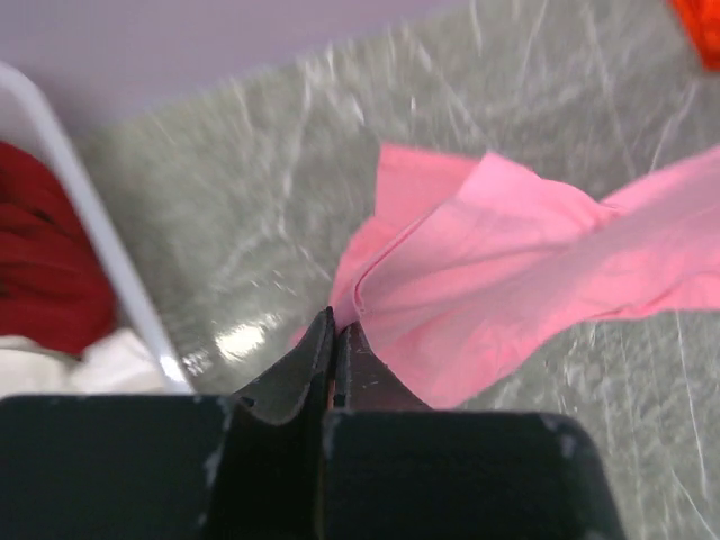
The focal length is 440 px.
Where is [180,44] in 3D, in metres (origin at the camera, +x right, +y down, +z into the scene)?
(-0.150, -0.192, 0.367)

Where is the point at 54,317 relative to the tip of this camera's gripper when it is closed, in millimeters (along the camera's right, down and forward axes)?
(-206, 14, 154)

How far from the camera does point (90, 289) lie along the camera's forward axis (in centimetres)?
31.2

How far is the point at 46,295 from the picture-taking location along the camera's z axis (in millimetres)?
300

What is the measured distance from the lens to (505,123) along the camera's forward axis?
47.9 cm

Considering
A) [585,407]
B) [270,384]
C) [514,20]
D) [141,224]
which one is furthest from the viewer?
[514,20]

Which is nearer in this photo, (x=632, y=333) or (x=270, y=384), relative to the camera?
(x=270, y=384)

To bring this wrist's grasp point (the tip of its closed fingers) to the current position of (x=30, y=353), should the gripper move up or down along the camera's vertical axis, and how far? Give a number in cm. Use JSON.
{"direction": "down", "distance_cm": 4.1}

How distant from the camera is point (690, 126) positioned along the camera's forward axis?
1.719 feet

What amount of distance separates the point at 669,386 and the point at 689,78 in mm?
373

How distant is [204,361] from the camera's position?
392 mm

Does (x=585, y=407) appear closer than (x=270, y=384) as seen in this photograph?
No

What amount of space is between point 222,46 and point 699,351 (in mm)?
587

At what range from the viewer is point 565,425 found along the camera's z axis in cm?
3.3

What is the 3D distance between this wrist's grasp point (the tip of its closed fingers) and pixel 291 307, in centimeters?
26.9

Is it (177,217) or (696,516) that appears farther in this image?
(696,516)

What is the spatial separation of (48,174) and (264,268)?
18.0 centimetres

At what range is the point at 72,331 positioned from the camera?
309mm

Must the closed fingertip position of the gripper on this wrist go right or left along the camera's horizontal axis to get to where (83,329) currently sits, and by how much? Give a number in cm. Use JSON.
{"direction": "left", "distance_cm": 19.1}

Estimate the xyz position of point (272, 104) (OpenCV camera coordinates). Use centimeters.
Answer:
(-8.5, -16.7, 43.5)

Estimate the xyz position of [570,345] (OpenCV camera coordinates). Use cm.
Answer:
(22.2, 7.6, 45.7)

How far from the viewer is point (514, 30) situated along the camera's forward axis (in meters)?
0.497

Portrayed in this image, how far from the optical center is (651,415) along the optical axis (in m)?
0.464

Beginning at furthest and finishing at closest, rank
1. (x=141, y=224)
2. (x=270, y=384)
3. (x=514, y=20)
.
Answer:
(x=514, y=20) > (x=141, y=224) > (x=270, y=384)

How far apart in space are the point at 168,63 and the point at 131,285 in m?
0.212

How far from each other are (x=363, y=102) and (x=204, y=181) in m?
0.179

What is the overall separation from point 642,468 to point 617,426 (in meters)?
0.051
